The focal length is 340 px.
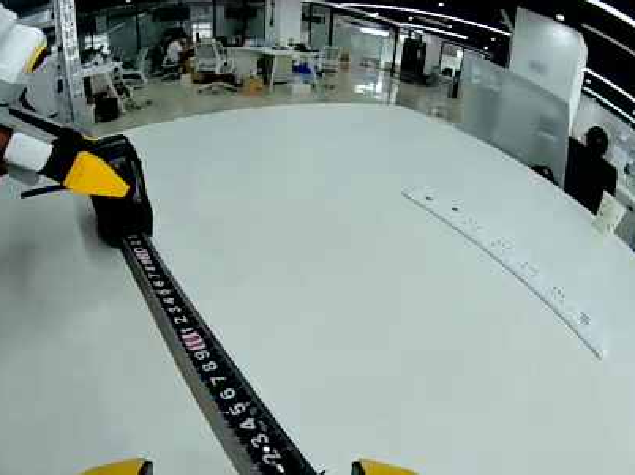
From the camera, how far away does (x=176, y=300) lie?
19.7cm

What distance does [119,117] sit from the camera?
3.29 meters

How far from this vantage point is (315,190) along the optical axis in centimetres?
37.4

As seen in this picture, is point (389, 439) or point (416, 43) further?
point (416, 43)

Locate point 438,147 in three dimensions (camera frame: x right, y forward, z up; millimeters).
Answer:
(250, 640, 189)

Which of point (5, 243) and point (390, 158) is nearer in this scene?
point (5, 243)

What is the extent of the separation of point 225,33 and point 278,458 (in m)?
6.25

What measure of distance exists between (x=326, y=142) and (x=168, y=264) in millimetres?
363

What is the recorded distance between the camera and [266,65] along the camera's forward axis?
4351 mm

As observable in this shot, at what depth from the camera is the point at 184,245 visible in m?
0.26

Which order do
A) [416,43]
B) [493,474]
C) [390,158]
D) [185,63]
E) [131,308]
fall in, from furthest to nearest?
[416,43] > [185,63] > [390,158] > [131,308] > [493,474]

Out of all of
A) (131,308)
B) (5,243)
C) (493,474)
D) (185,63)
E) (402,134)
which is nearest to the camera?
(493,474)

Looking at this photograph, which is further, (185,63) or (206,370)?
(185,63)

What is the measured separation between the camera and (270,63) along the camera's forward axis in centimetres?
430.7

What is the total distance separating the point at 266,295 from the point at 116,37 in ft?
19.41

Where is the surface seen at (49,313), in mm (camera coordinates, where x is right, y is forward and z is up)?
(-190, 178, -47)

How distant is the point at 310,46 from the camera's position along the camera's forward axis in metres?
4.96

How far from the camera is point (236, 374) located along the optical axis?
159 millimetres

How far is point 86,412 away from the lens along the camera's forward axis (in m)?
0.13

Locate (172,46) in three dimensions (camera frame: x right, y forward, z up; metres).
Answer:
(-2.110, 4.466, 3.248)

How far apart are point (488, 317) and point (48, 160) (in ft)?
1.14

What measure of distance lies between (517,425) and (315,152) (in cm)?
41.9

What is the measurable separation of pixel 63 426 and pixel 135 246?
0.15m
